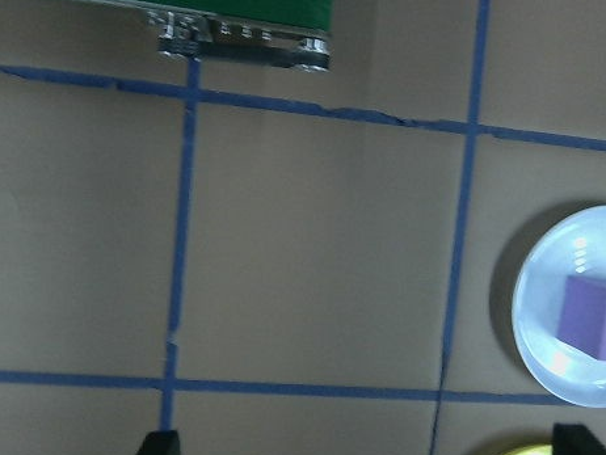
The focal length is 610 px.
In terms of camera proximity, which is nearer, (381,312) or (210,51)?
(210,51)

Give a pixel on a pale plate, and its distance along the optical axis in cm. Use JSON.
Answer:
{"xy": [550, 286], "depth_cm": 54.8}

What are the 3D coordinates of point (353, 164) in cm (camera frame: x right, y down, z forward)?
(4.3, -5.4, 51.7)

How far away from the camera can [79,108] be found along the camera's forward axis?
48.3cm

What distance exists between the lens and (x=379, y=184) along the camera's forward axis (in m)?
0.521

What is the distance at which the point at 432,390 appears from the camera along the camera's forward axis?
21.77 inches

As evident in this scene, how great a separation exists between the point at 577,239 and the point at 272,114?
0.298 metres

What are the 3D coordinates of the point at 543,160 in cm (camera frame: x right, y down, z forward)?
(21.6, -6.0, 53.8)

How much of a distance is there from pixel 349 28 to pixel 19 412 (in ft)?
1.374

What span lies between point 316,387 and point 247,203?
173 millimetres

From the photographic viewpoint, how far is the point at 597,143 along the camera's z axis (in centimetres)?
54.3

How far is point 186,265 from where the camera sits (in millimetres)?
511

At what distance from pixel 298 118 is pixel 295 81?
0.030 m

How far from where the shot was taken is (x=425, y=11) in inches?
19.96

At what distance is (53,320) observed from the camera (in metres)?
0.502

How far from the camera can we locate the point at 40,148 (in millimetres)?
483

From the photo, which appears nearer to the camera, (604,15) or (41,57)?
(41,57)
